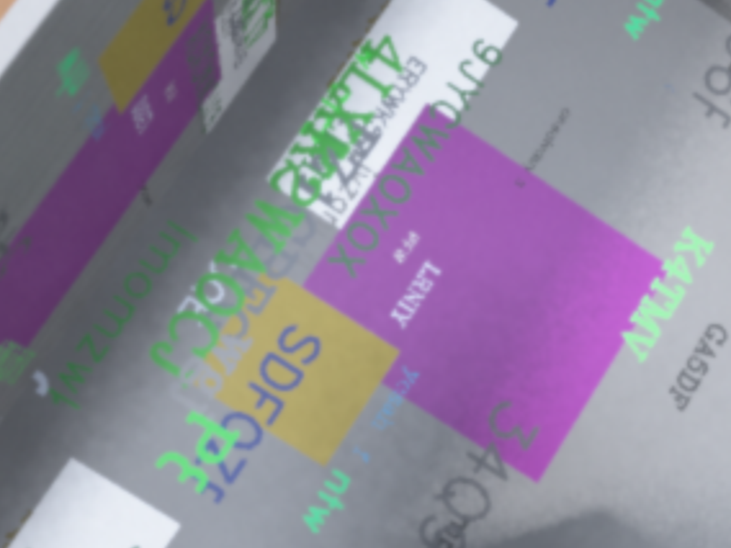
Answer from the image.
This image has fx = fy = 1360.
distance from camera to the bin seen at (x=683, y=340) - 7.1 inches
camera range to pixel (x=245, y=544) - 6.8 inches
distance between the bin seen at (x=683, y=340) and pixel (x=168, y=243) - 2.7 inches
distance from camera to pixel (x=29, y=402) - 6.8 inches
pixel (x=29, y=402) distance from pixel (x=637, y=371) - 3.0 inches
